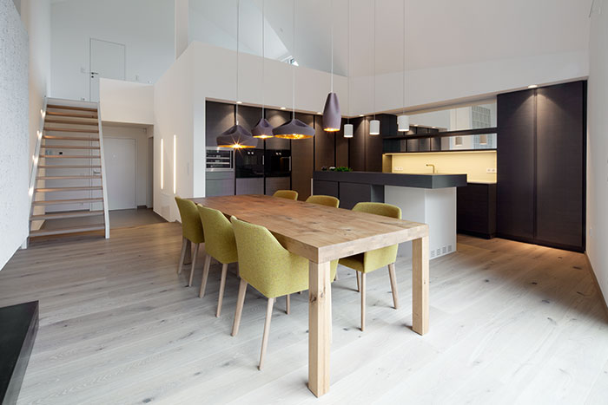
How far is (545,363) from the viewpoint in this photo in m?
1.88

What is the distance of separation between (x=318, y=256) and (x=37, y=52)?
6614 millimetres

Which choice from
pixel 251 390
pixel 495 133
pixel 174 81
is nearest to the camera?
pixel 251 390

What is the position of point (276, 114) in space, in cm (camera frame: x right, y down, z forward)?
(-54, -172, 637)

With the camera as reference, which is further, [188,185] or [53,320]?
[188,185]

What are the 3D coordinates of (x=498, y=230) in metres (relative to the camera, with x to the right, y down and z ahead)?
(3.05, 0.44, 5.12)

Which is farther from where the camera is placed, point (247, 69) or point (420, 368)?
point (247, 69)

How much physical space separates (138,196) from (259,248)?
324 inches

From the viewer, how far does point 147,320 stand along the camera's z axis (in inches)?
95.7

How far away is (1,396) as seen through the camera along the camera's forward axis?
138 cm

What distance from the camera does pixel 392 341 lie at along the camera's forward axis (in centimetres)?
214

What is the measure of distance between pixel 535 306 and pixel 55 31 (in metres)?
10.9

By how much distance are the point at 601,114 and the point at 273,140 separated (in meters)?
4.73

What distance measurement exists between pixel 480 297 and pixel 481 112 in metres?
4.06

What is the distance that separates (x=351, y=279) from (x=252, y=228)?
175cm

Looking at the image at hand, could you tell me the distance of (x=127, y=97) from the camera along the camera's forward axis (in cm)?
740

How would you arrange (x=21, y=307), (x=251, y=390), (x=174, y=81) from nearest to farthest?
(x=251, y=390) < (x=21, y=307) < (x=174, y=81)

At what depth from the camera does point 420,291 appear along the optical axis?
221 centimetres

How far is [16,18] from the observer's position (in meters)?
2.27

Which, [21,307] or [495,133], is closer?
[21,307]

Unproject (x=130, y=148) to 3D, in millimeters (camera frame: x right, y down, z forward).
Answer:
(-4654, -1446, 8742)

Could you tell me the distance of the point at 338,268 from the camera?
3.70 meters

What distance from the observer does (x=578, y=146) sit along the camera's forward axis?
418 centimetres
